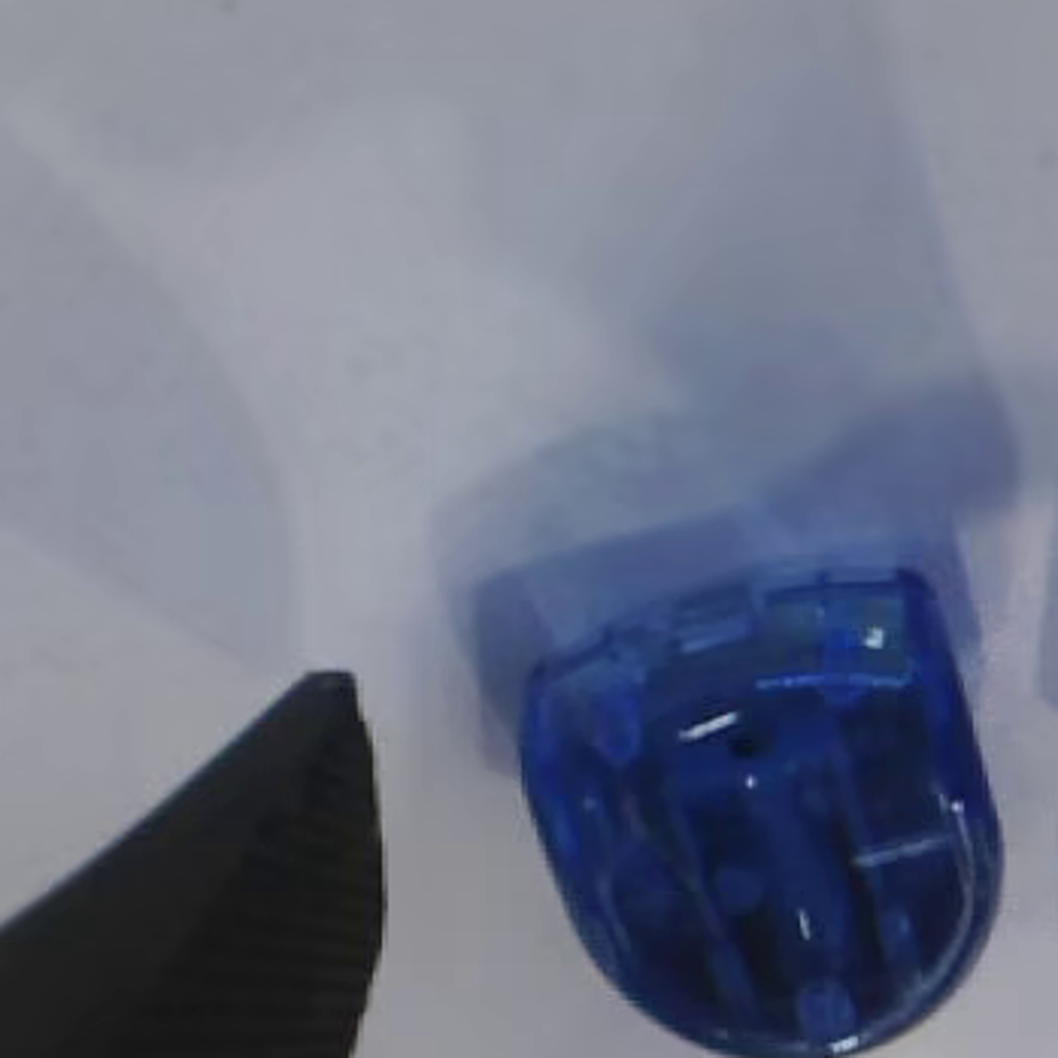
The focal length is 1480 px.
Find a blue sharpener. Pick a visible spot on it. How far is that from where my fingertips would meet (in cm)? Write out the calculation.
Where the fingertips would meet: pixel (719, 709), depth ≈ 12.1 cm
Blue sharpener: pixel (759, 801), depth ≈ 12.2 cm
Forward = object depth - fingertip depth = 12.2 - 12.1 = 0.1 cm
Right of the fingertips ≈ 0.3 cm
Down from the fingertips ≈ 0.8 cm
Distance = √(forward² + right² + down²) = √(0.1² + 0.3² + 0.8²) = 0.9 cm
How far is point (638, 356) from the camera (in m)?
0.12
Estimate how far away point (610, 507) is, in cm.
12.7
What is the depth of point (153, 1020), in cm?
7.6
